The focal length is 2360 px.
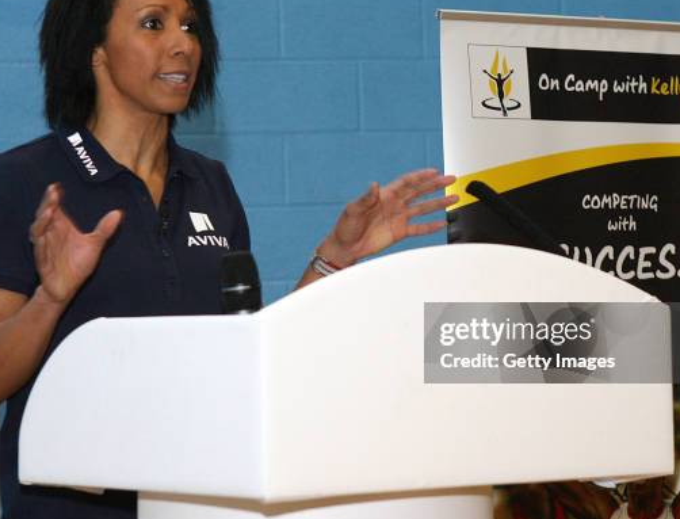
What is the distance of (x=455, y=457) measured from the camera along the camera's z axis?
192 centimetres

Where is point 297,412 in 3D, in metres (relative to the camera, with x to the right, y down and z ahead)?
(-0.03, 0.12, 1.79)

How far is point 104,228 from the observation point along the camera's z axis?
2.48 metres

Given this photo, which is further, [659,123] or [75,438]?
[659,123]

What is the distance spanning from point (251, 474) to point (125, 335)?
0.30 m

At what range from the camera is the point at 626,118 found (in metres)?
6.43

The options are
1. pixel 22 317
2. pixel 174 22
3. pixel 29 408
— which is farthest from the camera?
pixel 174 22

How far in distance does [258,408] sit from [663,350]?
56 centimetres

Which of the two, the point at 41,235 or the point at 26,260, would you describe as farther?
the point at 26,260

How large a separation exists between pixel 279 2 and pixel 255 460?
500 centimetres

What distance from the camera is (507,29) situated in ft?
20.5

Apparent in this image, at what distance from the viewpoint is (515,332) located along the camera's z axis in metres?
2.02

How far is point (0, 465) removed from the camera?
314cm

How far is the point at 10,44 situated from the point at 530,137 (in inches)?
56.6

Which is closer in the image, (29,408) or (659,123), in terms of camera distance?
(29,408)

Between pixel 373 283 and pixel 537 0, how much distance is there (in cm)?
511

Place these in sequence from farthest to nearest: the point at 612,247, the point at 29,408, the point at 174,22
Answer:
the point at 612,247 → the point at 174,22 → the point at 29,408

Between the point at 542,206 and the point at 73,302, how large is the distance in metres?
3.28

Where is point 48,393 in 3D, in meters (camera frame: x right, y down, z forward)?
(-0.27, 0.12, 2.17)

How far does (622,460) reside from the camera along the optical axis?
2114 millimetres

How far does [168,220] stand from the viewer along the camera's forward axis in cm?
335

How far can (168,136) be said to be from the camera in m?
3.69

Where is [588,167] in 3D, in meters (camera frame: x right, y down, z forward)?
(0.67, -0.25, 6.33)
